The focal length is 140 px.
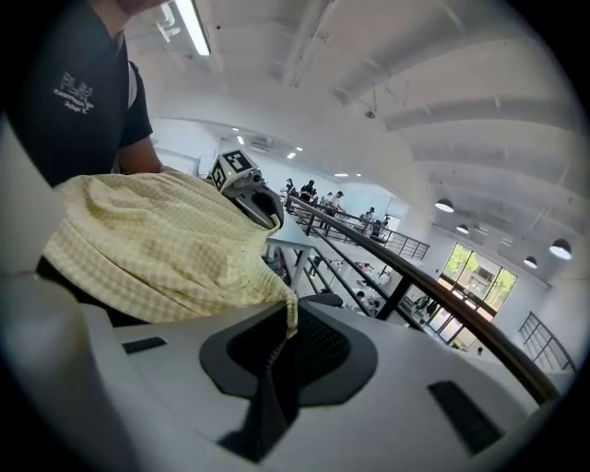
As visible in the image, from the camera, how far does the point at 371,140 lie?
312.1 centimetres

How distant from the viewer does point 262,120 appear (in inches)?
104.62

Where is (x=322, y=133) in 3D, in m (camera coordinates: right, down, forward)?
(0.677, -2.477, 2.967)

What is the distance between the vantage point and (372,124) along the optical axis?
113.47 inches

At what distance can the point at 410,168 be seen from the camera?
141.53 inches

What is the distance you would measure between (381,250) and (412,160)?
16.218 ft

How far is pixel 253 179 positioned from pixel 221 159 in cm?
8.6

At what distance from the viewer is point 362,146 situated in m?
3.200

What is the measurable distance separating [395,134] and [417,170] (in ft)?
5.378

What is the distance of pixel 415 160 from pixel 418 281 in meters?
5.208

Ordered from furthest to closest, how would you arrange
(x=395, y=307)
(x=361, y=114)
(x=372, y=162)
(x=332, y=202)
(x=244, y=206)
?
(x=332, y=202), (x=372, y=162), (x=361, y=114), (x=395, y=307), (x=244, y=206)

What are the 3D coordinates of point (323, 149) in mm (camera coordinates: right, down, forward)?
(717, -2120, 3174)

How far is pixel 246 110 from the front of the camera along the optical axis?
247.1 cm

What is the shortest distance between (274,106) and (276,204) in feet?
11.817

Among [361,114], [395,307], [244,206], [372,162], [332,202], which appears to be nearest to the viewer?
[244,206]

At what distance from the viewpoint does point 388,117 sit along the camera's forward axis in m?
2.440

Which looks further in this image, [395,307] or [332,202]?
[332,202]

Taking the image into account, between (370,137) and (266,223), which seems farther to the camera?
(370,137)

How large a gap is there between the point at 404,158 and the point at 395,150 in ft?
1.449

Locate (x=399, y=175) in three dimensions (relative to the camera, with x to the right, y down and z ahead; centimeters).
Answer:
(341.3, -189.0, 371.3)

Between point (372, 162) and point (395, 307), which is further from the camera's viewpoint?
point (372, 162)

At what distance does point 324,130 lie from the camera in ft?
9.628

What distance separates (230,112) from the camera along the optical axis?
8.005ft
